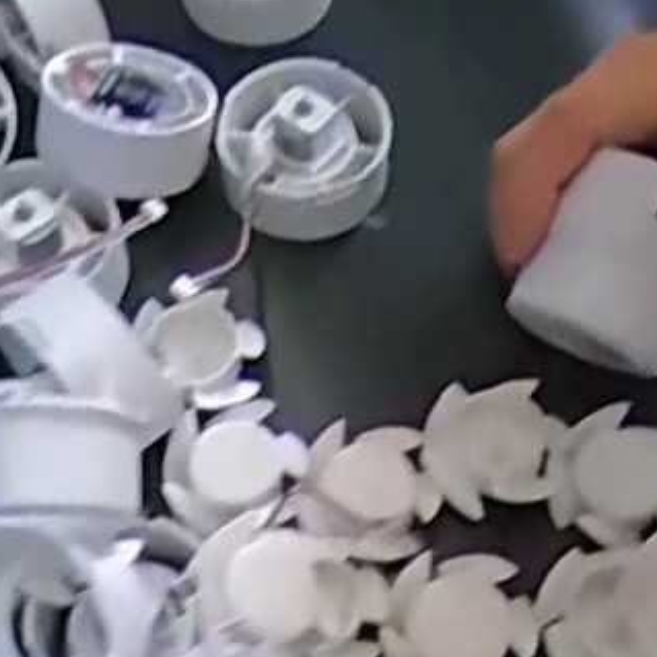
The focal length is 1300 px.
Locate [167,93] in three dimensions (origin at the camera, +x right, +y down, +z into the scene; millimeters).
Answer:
(-51, -74, 420)

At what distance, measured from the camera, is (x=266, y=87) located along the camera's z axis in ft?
1.418

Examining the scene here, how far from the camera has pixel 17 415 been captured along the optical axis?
0.295 meters

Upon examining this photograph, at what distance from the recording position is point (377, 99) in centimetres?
42.5

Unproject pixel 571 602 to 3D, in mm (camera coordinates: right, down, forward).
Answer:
(66, 75, 353)

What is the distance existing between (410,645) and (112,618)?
8.4 cm

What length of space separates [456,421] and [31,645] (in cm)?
13.5

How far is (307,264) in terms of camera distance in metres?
0.434

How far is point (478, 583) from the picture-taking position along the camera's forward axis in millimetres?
356

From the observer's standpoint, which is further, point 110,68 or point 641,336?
point 110,68

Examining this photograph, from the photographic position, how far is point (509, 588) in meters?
0.354

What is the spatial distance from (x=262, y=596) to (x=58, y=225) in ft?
0.439

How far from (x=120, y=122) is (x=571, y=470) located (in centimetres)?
17.1

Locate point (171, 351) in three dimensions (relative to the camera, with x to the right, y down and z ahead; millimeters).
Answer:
(-47, 7, 389)

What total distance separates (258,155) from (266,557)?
0.142m

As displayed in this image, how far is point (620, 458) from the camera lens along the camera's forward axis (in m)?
0.369

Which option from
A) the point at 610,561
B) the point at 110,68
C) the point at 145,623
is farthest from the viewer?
the point at 110,68

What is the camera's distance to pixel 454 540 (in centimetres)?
36.2

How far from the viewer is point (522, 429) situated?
15.03 inches

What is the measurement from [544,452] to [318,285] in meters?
0.108

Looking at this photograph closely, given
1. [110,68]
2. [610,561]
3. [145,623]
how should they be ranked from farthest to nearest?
1. [110,68]
2. [610,561]
3. [145,623]

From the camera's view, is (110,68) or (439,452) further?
(110,68)

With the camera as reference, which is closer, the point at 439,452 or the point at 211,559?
the point at 211,559
